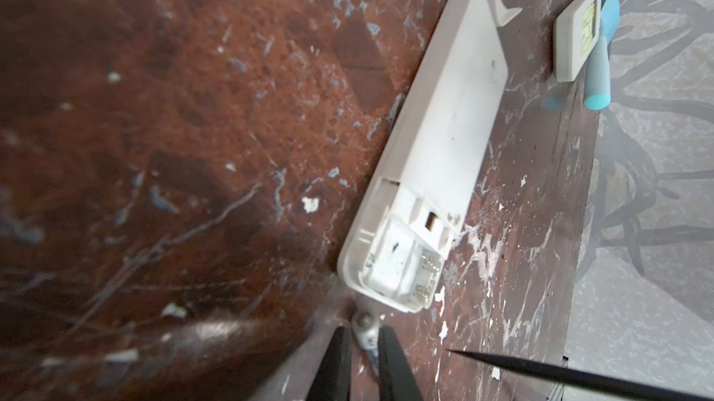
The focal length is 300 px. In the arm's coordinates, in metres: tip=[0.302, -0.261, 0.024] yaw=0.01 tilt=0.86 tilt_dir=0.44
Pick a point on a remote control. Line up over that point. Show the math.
Remote control: at (442, 132)
Where the gripper would land: (329, 324)
Offset right in the picture ~ 0.042 m
Offset up in the picture ~ 0.063 m
Picture right, in the arm's axes = (cos(yaw), sin(yaw)) = (cos(0.01), sin(0.01)) = (1.000, 0.010)
Picture up, in the arm's axes = (-sin(yaw), cos(yaw)) = (-0.010, 1.000)
Move = offset right * picture right + offset up * picture up = 0.042 * (1.000, 0.010) + 0.063 * (-0.010, 1.000) = (0.041, 0.063) m
Target = tip + move = (0.302, -0.261) + (0.041, 0.063) = (0.343, -0.198) m
Length of the move = sqrt(0.041**2 + 0.063**2) = 0.075 m
Already lined up (within 0.02 m)? 0.075 >= 0.02, so no
